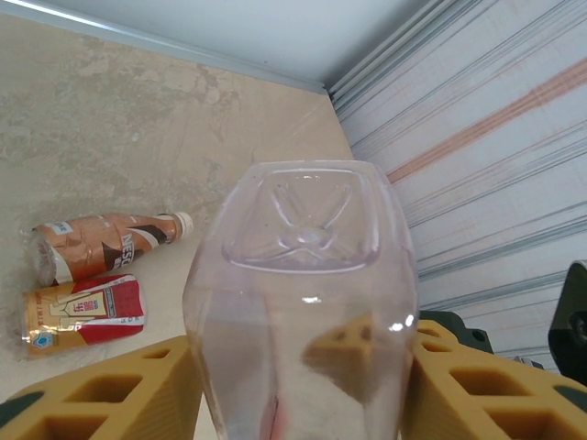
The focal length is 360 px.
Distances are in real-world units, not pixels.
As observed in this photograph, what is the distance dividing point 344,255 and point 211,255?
30 millimetres

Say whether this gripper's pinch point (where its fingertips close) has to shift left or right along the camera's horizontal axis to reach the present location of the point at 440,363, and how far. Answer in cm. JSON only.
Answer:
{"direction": "right", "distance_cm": 3.0}

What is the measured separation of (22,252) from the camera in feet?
1.11

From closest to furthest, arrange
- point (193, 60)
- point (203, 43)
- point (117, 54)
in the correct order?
point (117, 54) → point (193, 60) → point (203, 43)

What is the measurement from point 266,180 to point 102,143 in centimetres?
40.7

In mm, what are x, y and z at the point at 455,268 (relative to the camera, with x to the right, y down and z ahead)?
(338, 103, 726)

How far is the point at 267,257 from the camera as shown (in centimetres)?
7.9

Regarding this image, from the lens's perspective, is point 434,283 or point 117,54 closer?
point 117,54

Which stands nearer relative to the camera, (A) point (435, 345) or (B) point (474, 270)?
(A) point (435, 345)

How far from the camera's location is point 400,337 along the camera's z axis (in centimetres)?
6.7

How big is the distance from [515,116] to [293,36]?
45.6 cm

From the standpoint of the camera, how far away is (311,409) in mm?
76

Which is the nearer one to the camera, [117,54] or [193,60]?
[117,54]

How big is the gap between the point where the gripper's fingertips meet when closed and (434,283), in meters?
0.74

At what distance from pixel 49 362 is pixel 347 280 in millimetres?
357

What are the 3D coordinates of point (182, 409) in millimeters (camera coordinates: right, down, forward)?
(-23, 42, 77)

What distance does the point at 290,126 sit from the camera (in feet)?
2.28

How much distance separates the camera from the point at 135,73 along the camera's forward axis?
506 mm

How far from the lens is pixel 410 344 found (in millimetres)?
71

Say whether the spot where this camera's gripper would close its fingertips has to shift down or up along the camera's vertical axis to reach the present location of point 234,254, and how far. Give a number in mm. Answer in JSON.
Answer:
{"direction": "up", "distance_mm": 26}

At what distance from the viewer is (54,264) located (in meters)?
0.30

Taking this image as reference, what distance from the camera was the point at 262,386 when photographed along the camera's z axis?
7.5 centimetres

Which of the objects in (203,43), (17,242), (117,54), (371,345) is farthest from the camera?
(203,43)

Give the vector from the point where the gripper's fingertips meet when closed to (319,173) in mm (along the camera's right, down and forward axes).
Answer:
(8, -47, 9)

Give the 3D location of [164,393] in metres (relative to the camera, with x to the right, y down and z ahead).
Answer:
(-0.024, 0.034, 0.068)

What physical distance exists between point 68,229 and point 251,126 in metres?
0.38

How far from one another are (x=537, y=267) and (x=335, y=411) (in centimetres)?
69.9
